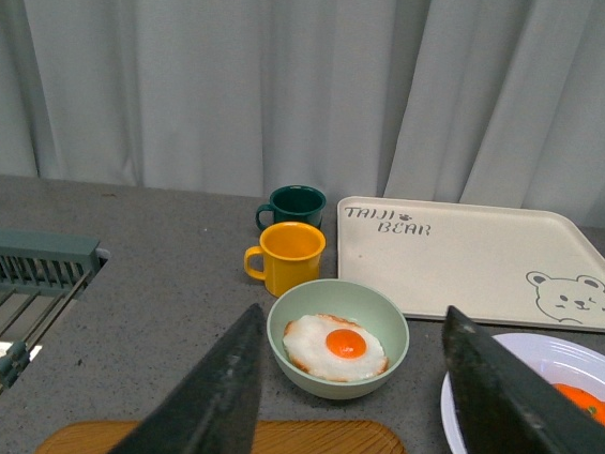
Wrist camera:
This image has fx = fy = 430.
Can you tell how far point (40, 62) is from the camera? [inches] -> Looks like 25.1 in.
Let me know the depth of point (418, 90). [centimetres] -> 61.0 cm, roughly.
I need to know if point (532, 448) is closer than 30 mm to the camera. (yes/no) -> No
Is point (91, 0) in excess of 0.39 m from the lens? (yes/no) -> Yes
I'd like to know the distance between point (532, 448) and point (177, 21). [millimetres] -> The distance is about 662 mm.
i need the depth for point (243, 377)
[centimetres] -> I'd say 7.8 cm.
